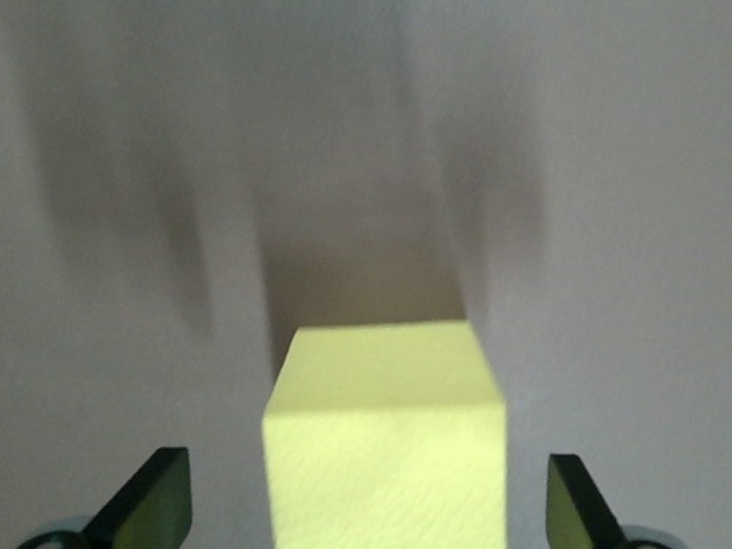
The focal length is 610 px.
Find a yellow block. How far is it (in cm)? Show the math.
Position in the image: (387, 419)
Endpoints: (269, 477), (505, 465)
Size in the image = √((505 - 269)² + (477 - 465)²) = 236 px
Real size ≈ 5.8 cm
Distance = focal length · real size / size in the image = 610 · 5.8 / 236 = 15.0 cm
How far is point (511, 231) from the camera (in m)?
0.20
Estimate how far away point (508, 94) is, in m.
0.20
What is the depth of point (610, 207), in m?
0.20
